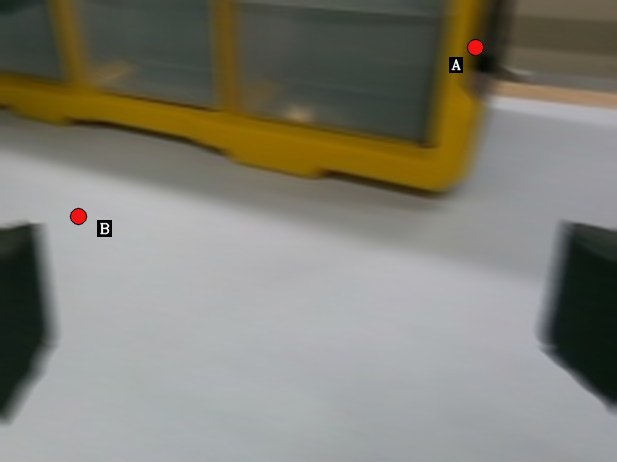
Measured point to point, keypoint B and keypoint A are 20.9 cm apart.
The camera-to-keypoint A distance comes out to 24.4 cm.
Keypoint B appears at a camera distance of 26.0 cm.
